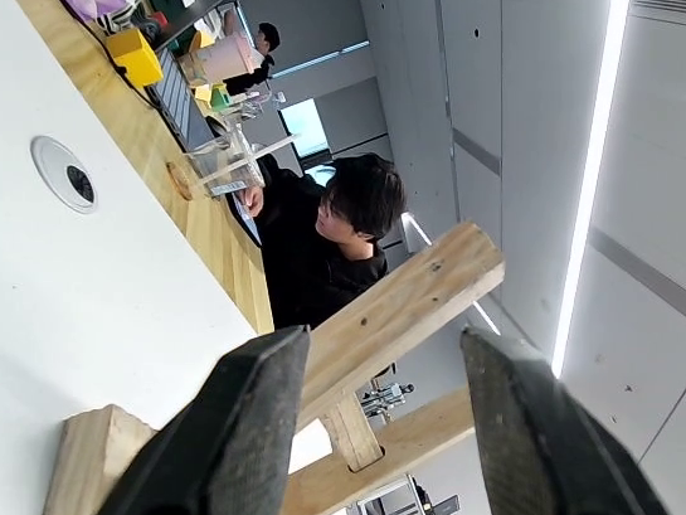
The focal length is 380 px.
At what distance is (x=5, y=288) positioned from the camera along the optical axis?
0.209 metres

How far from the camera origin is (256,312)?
2.374 ft

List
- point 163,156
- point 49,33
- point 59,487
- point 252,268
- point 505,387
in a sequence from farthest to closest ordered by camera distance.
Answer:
point 252,268, point 163,156, point 49,33, point 59,487, point 505,387

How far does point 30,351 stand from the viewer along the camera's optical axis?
0.673ft

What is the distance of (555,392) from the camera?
6.2cm

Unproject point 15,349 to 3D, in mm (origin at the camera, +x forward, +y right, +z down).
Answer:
(197, -160, 46)

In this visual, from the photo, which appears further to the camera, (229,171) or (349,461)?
(229,171)

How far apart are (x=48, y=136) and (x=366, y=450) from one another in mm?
323

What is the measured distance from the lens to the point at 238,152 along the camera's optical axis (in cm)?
64.4

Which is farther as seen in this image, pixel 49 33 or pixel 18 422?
pixel 49 33

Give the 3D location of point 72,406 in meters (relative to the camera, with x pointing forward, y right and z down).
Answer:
(0.214, -0.147, 0.082)

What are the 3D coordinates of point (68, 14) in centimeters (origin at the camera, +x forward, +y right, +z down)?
(49.6, -31.2, -27.5)

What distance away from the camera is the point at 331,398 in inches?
7.43

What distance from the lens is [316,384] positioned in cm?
18.9

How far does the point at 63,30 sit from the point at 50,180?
0.276m

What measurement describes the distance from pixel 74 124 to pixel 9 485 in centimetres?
29.6

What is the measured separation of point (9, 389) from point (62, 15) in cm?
46.5

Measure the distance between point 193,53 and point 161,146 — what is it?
52.9cm

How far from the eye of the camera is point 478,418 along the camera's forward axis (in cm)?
8.2

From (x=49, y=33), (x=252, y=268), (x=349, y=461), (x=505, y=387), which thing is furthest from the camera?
(x=252, y=268)

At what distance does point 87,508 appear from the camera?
0.162 metres

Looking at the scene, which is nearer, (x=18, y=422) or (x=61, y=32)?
(x=18, y=422)

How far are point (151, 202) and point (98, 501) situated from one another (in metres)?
0.332
